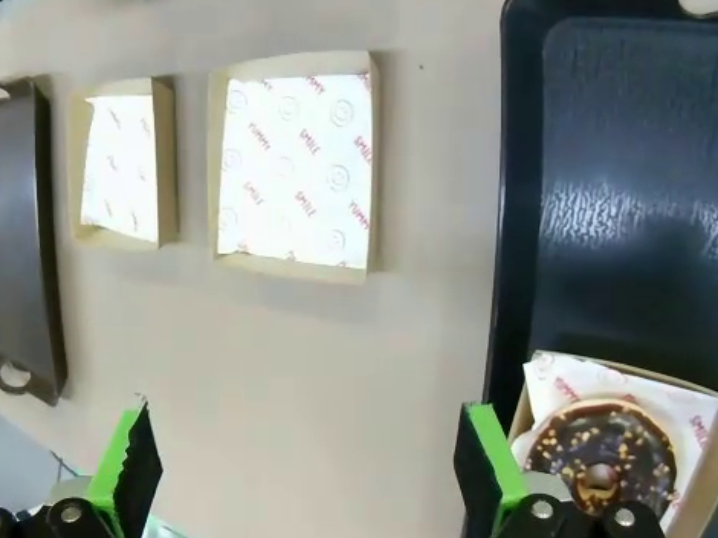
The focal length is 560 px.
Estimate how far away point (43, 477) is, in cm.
265.1
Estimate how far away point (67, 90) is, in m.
0.541
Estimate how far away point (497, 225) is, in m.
0.289
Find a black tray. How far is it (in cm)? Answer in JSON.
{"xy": [640, 237], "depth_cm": 26.3}
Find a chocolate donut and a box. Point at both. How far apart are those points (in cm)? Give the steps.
Chocolate donut: pixel (610, 453), depth ≈ 25.9 cm
Box: pixel (291, 116), depth ≈ 38.5 cm
Gap in the image plane ≈ 27.3 cm
Depth gap = 38.5 - 25.9 = 12.6 cm
Total distance = √(gap in the image plane² + depth gap²) = √(27.3² + 12.6²) = 30.1 cm
